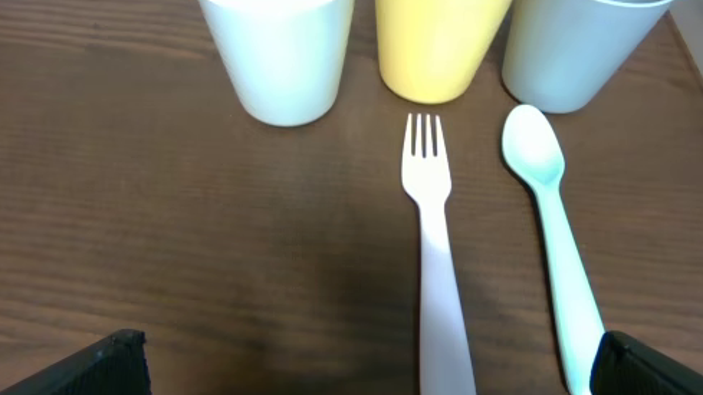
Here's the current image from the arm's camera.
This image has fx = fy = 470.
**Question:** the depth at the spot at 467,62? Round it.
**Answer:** 25 centimeters

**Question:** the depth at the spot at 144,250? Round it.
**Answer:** 22 centimeters

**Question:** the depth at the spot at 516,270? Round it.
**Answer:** 22 centimeters

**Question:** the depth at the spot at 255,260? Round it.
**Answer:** 22 centimeters

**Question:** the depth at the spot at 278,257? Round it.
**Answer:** 22 centimeters

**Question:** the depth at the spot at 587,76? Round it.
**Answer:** 25 centimeters

